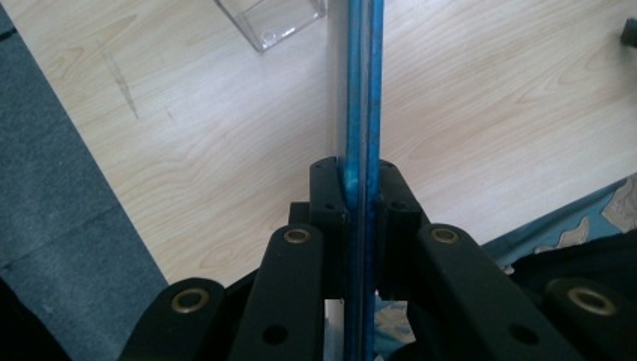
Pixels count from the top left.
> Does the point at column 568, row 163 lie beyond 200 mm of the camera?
Yes.
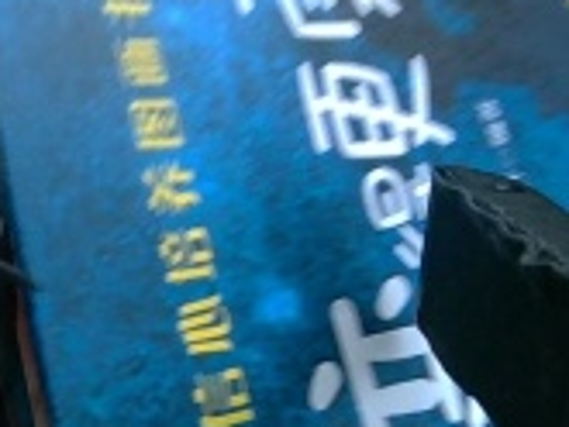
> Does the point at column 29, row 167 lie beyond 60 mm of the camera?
Yes.
